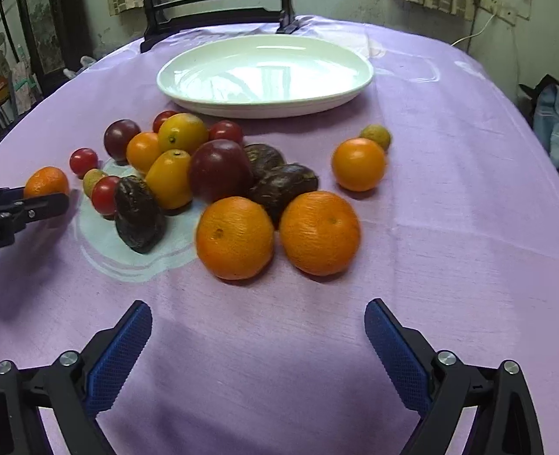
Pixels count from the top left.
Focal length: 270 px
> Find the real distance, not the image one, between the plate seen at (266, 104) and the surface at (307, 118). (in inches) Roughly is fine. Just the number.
2
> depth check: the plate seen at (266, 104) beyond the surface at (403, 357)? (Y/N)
Y.
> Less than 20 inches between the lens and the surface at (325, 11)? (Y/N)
N.
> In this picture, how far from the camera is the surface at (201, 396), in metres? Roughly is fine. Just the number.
0.11
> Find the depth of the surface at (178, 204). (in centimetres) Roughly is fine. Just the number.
17
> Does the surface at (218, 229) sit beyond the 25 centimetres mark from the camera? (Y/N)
N.
